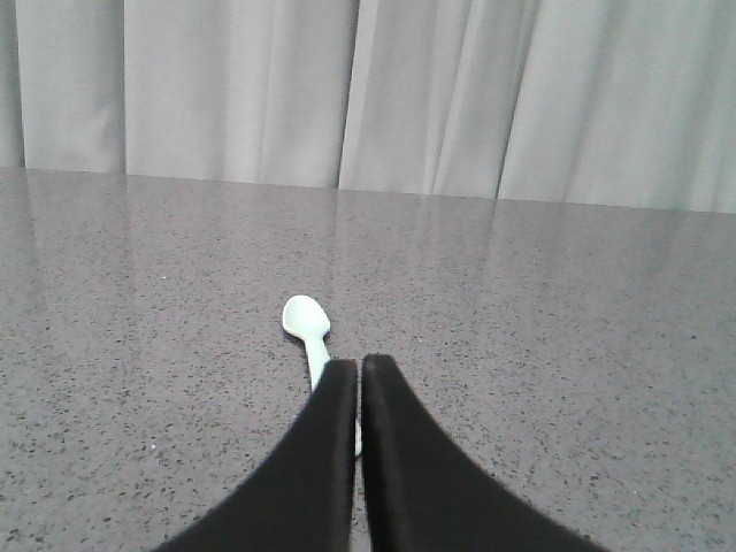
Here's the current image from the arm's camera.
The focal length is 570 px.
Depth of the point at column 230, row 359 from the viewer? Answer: 13.8 inches
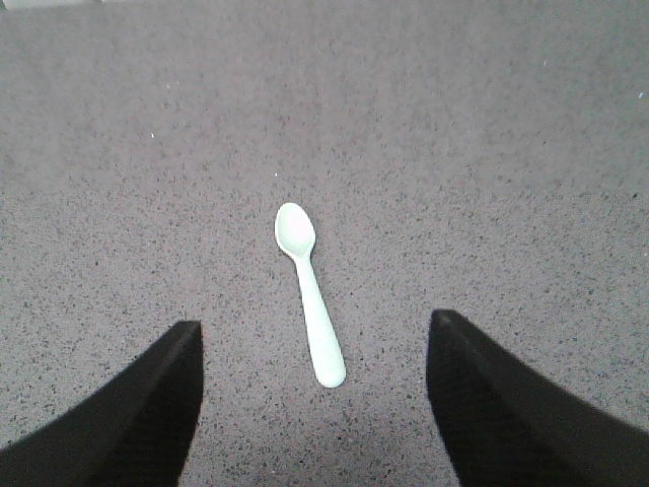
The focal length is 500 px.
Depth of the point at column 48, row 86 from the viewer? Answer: 21.4 inches
